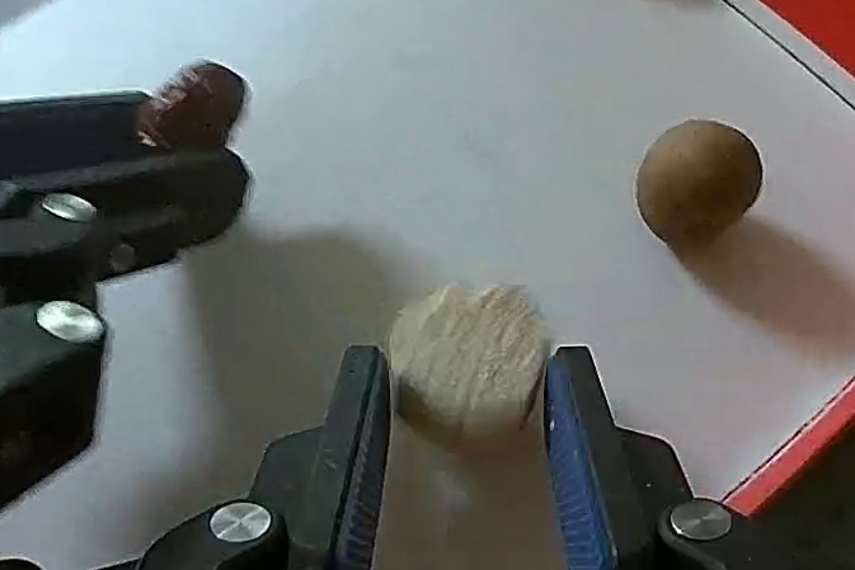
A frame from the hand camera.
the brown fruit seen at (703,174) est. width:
26 mm
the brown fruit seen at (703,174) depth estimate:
143 mm
